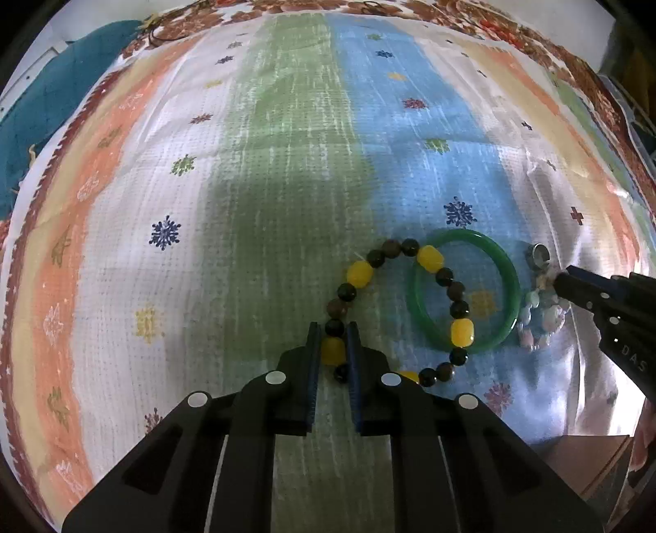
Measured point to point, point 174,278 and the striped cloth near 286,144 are 11cm apart.
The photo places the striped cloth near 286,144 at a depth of 16cm.
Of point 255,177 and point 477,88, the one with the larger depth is point 477,88.
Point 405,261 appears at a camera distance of 14cm.
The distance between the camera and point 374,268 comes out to 13cm.
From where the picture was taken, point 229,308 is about 12cm away.
